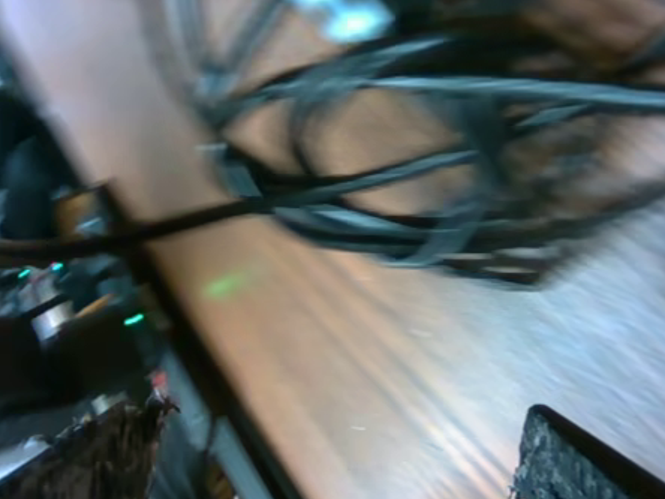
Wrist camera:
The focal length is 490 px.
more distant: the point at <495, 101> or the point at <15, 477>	The point at <495, 101>
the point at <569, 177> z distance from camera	111 mm
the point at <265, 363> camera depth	292 mm
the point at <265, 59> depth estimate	192 mm
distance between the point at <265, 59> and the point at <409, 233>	95 mm
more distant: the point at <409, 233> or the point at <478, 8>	The point at <409, 233>
